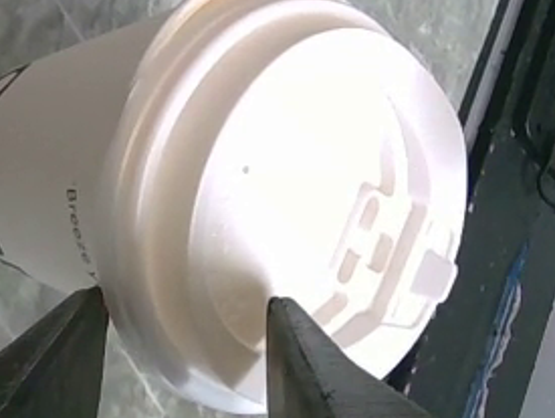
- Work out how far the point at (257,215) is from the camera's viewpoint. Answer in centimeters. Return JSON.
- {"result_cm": 14.7}
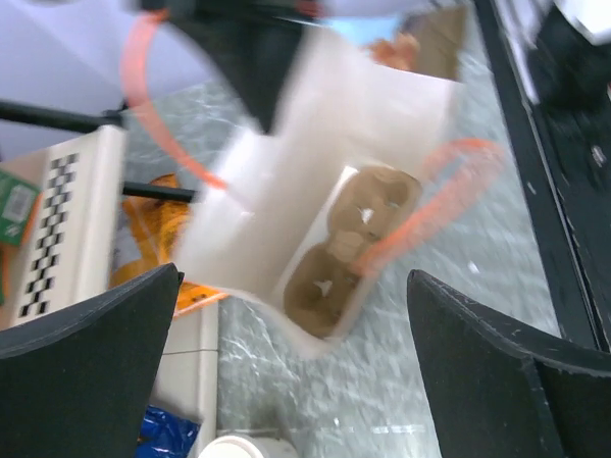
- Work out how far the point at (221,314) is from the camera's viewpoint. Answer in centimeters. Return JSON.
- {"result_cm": 57.6}
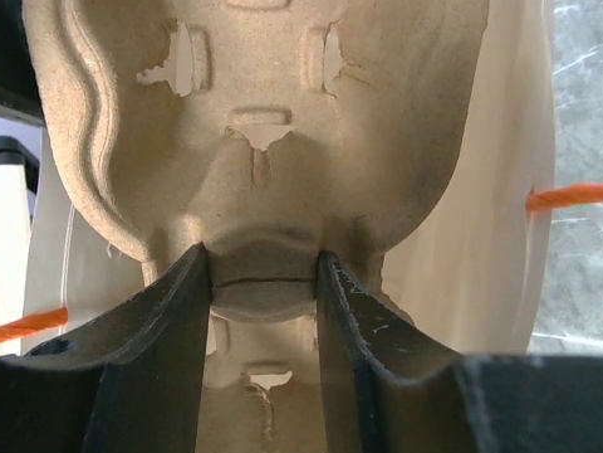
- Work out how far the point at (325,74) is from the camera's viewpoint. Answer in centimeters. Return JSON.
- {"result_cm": 15.2}
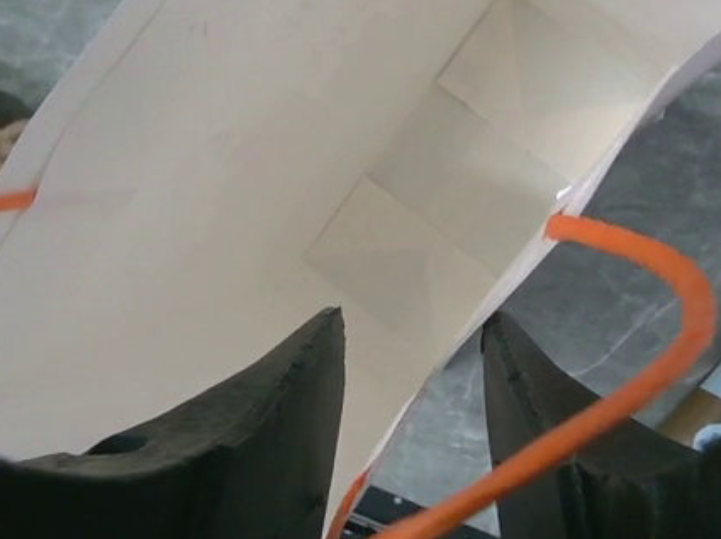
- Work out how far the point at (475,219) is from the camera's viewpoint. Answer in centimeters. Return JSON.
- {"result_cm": 38.8}
